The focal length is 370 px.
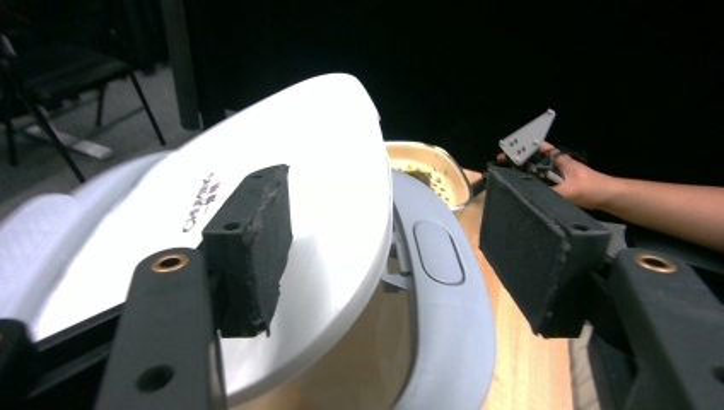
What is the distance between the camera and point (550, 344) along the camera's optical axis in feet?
1.404

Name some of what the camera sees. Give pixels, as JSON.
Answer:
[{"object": "white lid", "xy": [326, 195]}]

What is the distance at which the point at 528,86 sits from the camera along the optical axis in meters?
0.727

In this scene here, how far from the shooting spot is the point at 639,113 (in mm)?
653

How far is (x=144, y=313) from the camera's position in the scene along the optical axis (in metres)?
0.059

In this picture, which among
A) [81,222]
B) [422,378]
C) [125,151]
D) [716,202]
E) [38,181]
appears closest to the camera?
[422,378]

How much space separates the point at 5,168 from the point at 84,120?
425mm

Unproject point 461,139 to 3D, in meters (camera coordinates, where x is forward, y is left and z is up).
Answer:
(0.874, -0.235, 0.156)

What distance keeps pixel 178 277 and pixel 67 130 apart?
2.295 metres

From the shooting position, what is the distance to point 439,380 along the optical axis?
133 mm

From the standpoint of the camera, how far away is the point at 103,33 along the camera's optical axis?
1.609 metres

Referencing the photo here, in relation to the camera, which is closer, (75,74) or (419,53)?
(419,53)

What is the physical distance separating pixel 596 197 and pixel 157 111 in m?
2.135

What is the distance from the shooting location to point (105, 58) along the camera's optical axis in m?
1.532

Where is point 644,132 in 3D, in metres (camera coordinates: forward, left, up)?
(0.663, -0.509, 0.132)

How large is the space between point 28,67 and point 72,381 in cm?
187.3

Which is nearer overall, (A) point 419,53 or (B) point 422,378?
(B) point 422,378

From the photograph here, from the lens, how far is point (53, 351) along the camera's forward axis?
0.203 feet
